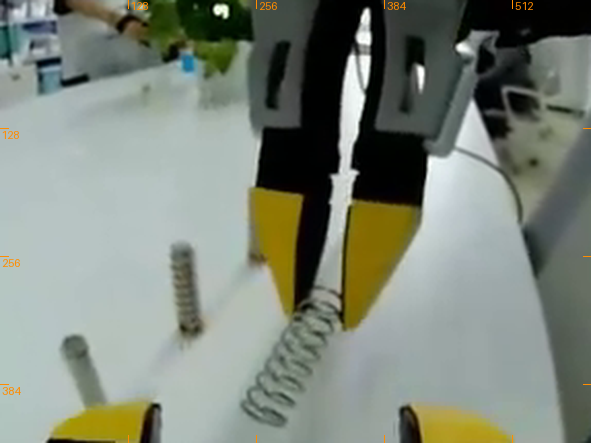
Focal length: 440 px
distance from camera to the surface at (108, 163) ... 0.5 m
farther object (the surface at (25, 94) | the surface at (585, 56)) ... the surface at (585, 56)
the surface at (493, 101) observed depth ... 2.8 m
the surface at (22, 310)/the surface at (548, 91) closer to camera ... the surface at (22, 310)
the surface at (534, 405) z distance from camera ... 0.2 m
